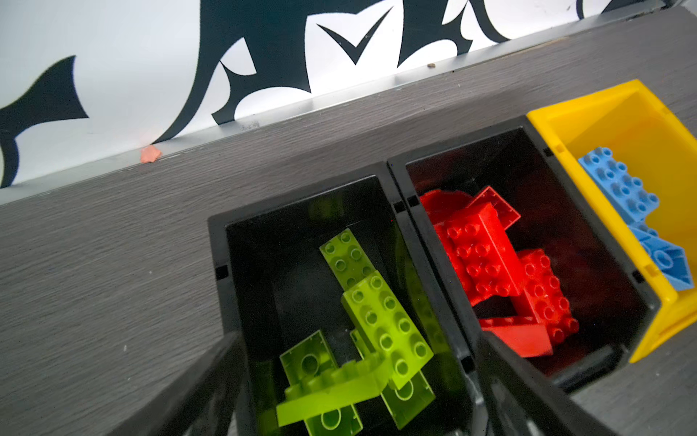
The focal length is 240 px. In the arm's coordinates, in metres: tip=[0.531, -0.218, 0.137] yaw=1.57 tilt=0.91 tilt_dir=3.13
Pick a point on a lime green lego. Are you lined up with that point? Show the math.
Lime green lego: pixel (347, 259)
Spot straight below the gripper: (350, 341)
Offset right in the picture: about -0.004 m
Offset up in the picture: about 0.058 m
Picture right, in the arm's axes = (cos(yaw), sin(yaw)) = (cos(1.57), sin(1.57)) = (0.001, 1.000)
Picture up, in the arm's axes = (-sin(yaw), cos(yaw)) = (-1.000, 0.001)
Move = offset right * picture right + offset up * picture up = -0.004 * (0.001, 1.000) + 0.058 * (-1.000, 0.001) = (-0.058, -0.004) m
Goal = tip + move = (0.531, -0.218) + (-0.058, -0.004) = (0.473, -0.222) m
Length of the move = sqrt((-0.058)^2 + (-0.004)^2) = 0.058 m
Lined up (within 0.02 m)? 0.058 >= 0.02, so no
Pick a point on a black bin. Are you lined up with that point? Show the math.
Black bin: pixel (502, 156)
Spot straight below the gripper: (350, 341)
Offset right in the picture: about 0.127 m
Offset up in the picture: about 0.132 m
Picture right, in the arm's axes = (cos(yaw), sin(yaw)) = (cos(1.57), sin(1.57)) = (0.001, 1.000)
Picture up, in the arm's axes = (-sin(yaw), cos(yaw)) = (-1.000, 0.001)
Move = offset right * picture right + offset up * picture up = 0.127 * (0.001, 1.000) + 0.132 * (-1.000, 0.001) = (-0.132, 0.127) m
Goal = tip + move = (0.531, -0.218) + (-0.132, 0.127) = (0.399, -0.091) m
Length of the move = sqrt((-0.132)^2 + 0.127^2) = 0.183 m
Lined up (within 0.02 m)? 0.183 >= 0.02, so no
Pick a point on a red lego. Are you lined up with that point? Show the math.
Red lego: pixel (485, 250)
Spot straight below the gripper: (350, 341)
Offset right in the picture: about 0.095 m
Offset up in the picture: about 0.055 m
Picture right, in the arm's axes = (cos(yaw), sin(yaw)) = (cos(1.57), sin(1.57)) = (0.001, 1.000)
Picture up, in the arm's axes = (-sin(yaw), cos(yaw)) = (-1.000, 0.001)
Move = offset right * picture right + offset up * picture up = 0.095 * (0.001, 1.000) + 0.055 * (-1.000, 0.001) = (-0.055, 0.095) m
Goal = tip + move = (0.531, -0.218) + (-0.055, 0.095) = (0.476, -0.123) m
Length of the move = sqrt((-0.055)^2 + 0.095^2) = 0.110 m
Lined up (within 0.02 m)? 0.110 >= 0.02, so no
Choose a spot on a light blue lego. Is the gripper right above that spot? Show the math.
Light blue lego: pixel (620, 186)
Spot straight below the gripper: (350, 341)
Offset right in the picture: about 0.227 m
Offset up in the picture: about 0.108 m
Picture right, in the arm's axes = (cos(yaw), sin(yaw)) = (cos(1.57), sin(1.57)) = (0.001, 1.000)
Picture up, in the arm's axes = (-sin(yaw), cos(yaw)) = (-1.000, 0.001)
Move = offset right * picture right + offset up * picture up = 0.227 * (0.001, 1.000) + 0.108 * (-1.000, 0.001) = (-0.108, 0.227) m
Goal = tip + move = (0.531, -0.218) + (-0.108, 0.227) = (0.423, 0.009) m
Length of the move = sqrt((-0.108)^2 + 0.227^2) = 0.251 m
Lined up (within 0.02 m)? 0.251 >= 0.02, so no
